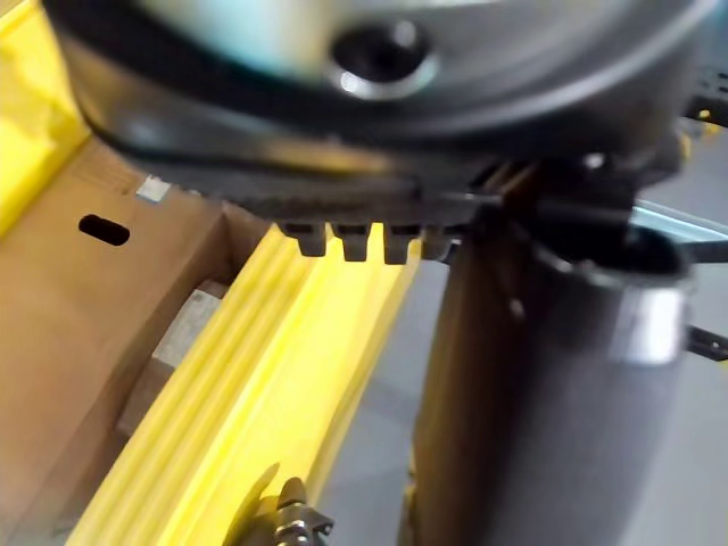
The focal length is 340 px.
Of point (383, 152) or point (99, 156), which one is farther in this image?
point (99, 156)

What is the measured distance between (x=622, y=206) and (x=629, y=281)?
0.018 meters

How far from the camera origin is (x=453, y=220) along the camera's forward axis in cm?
7.4

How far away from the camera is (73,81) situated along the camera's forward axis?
0.046m

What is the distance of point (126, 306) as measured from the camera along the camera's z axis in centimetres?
41.6

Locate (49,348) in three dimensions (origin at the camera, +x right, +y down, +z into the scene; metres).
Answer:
(-0.399, 0.067, 0.407)

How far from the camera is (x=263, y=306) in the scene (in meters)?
0.200

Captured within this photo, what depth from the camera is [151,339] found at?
0.417 m

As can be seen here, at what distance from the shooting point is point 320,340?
0.249m

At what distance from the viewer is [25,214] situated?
0.470 m

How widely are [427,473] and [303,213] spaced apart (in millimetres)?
62

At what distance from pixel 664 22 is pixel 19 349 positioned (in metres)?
0.612

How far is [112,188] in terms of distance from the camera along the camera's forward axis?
1.537ft

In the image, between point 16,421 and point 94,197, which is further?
point 94,197

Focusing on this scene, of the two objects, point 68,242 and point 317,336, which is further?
point 68,242

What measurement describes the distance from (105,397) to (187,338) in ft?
0.344

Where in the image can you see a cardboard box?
(68, 319)

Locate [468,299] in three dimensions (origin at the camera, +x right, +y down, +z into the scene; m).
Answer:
(0.017, 0.001, 0.064)
